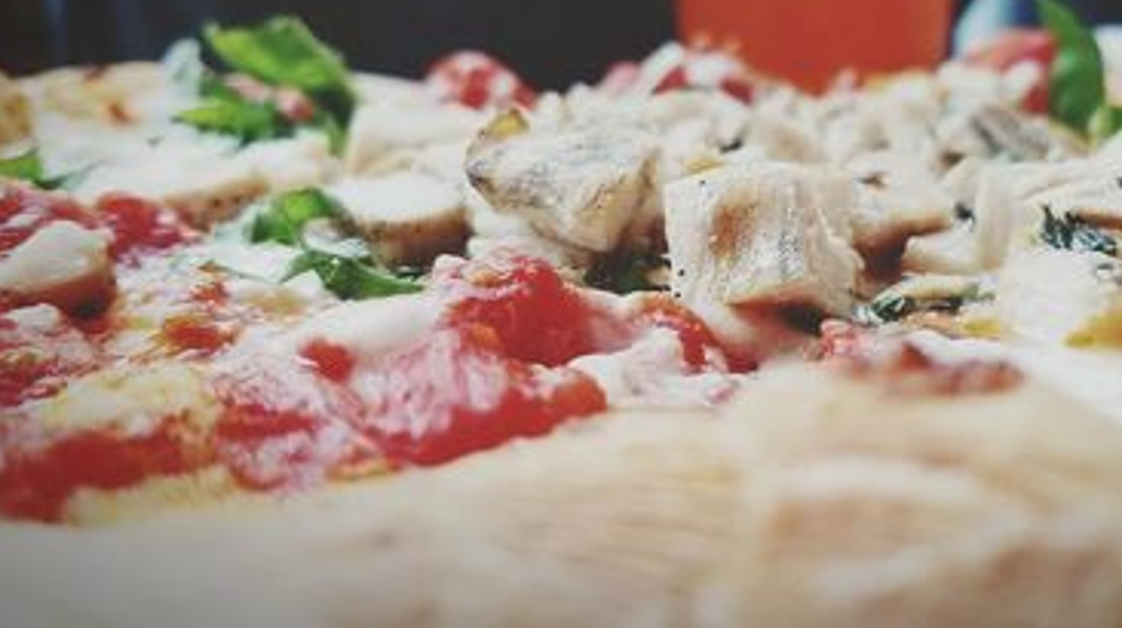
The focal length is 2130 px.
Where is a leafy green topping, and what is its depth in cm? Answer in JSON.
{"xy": [277, 71], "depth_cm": 37.8}
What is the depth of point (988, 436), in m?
0.21
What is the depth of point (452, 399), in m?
0.22
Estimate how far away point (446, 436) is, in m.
0.22
